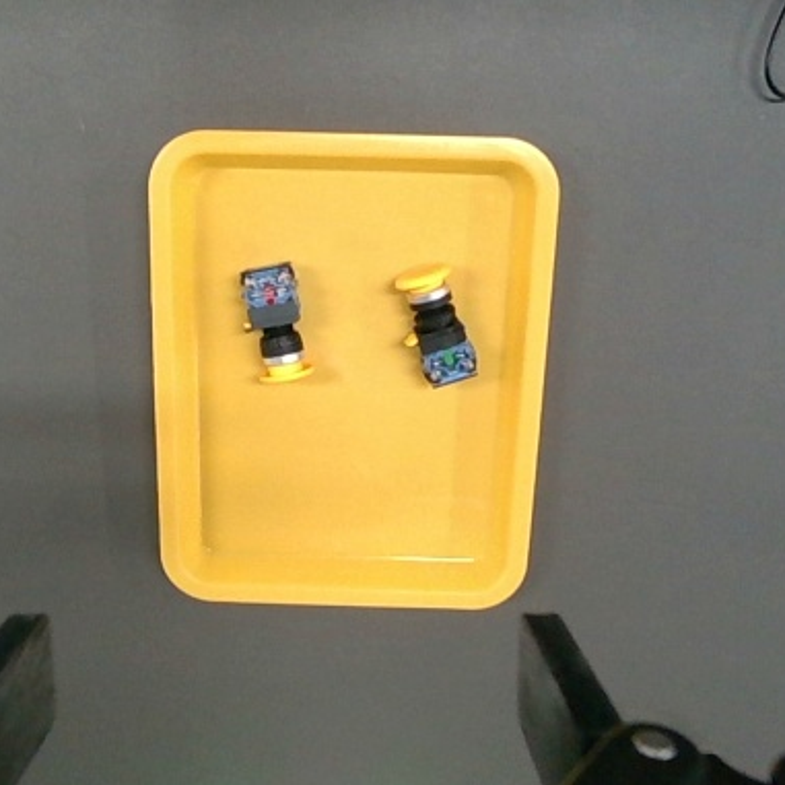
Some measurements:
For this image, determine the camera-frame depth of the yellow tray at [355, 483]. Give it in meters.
The camera is 0.586 m from the yellow tray at [355, 483].
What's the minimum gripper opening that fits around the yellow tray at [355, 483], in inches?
Probably around 10.3 in.
